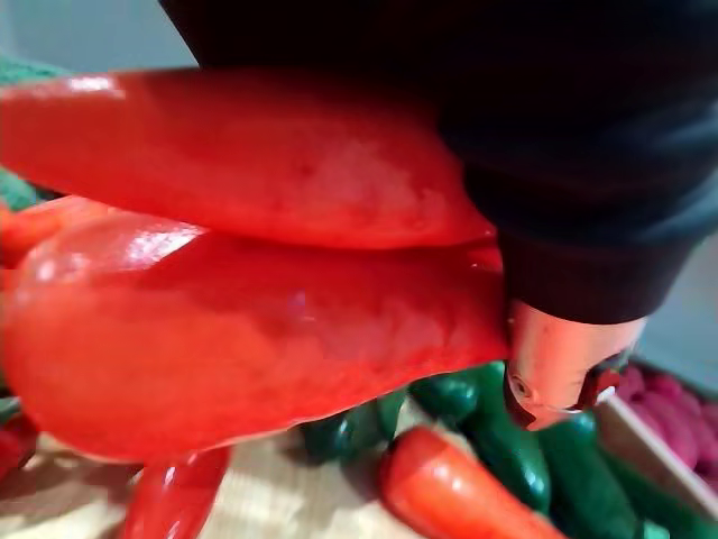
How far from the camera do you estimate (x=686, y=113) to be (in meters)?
0.048

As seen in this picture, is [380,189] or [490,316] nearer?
[380,189]

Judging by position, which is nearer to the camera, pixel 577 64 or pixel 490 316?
pixel 577 64

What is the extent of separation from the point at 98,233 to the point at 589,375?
126mm

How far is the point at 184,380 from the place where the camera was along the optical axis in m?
0.074

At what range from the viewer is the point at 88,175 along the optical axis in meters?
0.061

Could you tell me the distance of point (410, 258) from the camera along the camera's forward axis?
90 millimetres

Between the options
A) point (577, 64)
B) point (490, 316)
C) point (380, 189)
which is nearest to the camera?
point (577, 64)

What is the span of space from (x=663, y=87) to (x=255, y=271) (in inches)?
3.03

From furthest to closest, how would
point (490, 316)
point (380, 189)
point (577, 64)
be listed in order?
1. point (490, 316)
2. point (380, 189)
3. point (577, 64)

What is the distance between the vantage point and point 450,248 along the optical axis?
0.092 m

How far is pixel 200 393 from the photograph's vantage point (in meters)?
0.078

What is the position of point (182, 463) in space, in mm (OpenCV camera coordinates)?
(-70, 69, 127)

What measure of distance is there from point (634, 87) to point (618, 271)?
0.035 m

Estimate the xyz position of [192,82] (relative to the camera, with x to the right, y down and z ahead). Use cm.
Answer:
(-3.2, -3.6, 6.1)

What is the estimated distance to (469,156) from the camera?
63 mm

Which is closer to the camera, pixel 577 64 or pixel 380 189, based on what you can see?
pixel 577 64

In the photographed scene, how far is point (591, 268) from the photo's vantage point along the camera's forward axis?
6.8 cm

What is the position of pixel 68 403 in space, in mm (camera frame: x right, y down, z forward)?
(-60, 25, 68)

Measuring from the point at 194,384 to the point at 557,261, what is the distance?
3.24 inches

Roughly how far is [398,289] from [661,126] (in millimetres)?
56

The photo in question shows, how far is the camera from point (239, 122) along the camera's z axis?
6.1 cm

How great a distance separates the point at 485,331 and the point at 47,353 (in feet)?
0.324
